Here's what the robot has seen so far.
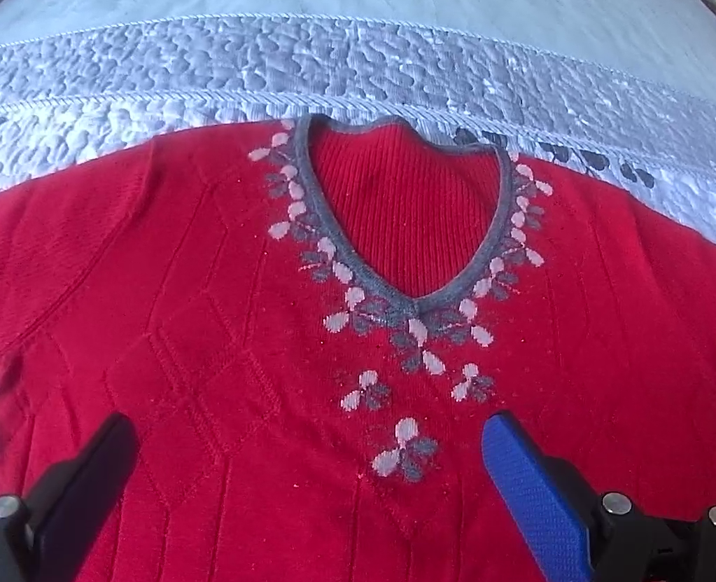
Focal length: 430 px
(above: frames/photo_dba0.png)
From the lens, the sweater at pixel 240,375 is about 19.7 centimetres away.
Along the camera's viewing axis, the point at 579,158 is 31.3 centimetres out.
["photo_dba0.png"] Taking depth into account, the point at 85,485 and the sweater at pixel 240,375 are 12.0 centimetres apart.
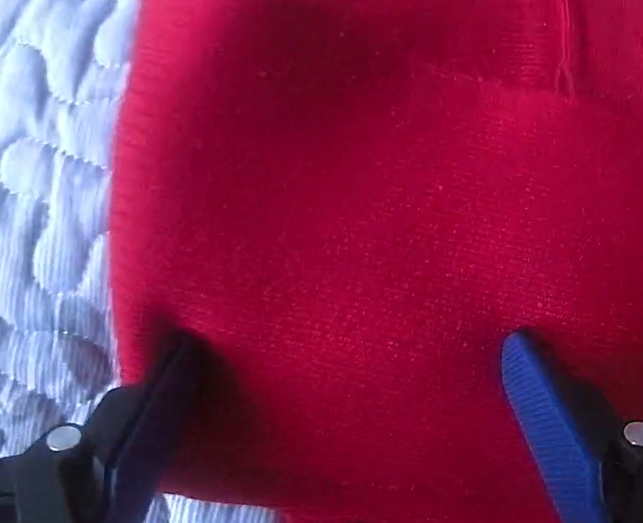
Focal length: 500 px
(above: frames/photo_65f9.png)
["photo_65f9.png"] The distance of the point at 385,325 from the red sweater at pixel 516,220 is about 4.1 centimetres.
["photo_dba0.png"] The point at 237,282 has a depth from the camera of 22.3 centimetres.
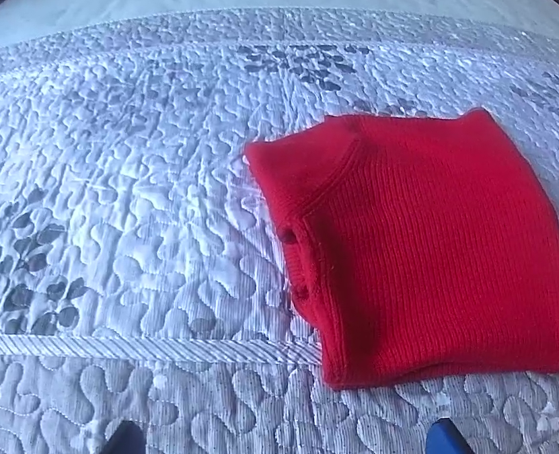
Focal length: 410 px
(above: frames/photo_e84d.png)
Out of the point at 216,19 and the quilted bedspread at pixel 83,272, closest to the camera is the quilted bedspread at pixel 83,272.
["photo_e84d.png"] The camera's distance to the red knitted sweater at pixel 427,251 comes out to 27.2 centimetres.
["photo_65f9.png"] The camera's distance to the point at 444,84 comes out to 12.1 centimetres.
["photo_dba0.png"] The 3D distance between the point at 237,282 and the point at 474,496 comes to 16.1 centimetres.
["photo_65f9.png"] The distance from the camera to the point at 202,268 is 11.1 centimetres.
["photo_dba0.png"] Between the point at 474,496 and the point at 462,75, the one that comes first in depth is the point at 474,496.
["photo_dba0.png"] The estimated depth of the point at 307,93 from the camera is 32.1 centimetres.
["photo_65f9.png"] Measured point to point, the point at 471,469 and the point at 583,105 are 10.3 centimetres apart.
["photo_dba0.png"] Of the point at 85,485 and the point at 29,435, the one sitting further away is the point at 29,435.
